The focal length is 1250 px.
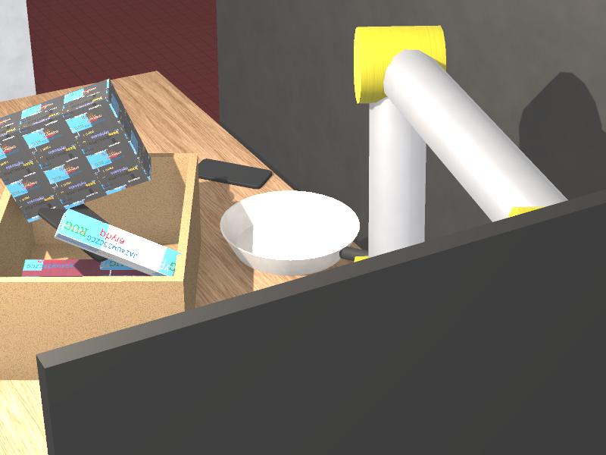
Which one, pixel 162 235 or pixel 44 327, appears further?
pixel 162 235

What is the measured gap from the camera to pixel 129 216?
2.147 m

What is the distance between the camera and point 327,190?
2.583 m

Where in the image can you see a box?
[71, 150]

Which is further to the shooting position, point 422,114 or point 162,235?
point 162,235

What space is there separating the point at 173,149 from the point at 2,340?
78.6cm

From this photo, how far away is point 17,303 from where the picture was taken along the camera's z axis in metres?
1.771

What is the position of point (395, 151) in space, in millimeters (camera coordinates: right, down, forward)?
(124, -102, 1684)

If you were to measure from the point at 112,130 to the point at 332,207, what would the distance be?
0.472 m

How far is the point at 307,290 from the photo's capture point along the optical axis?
1016mm

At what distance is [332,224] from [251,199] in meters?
0.151

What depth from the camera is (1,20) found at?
4289mm

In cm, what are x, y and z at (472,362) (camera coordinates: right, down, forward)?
(15.6, 12.4, 115.5)

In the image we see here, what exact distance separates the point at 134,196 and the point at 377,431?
3.549 feet

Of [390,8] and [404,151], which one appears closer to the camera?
[404,151]

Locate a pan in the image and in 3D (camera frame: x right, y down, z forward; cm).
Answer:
(291, 232), at (-2.1, 0.9, 220.8)

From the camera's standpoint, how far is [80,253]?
7.030 feet

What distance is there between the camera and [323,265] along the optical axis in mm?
2091

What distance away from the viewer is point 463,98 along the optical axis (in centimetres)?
153.7
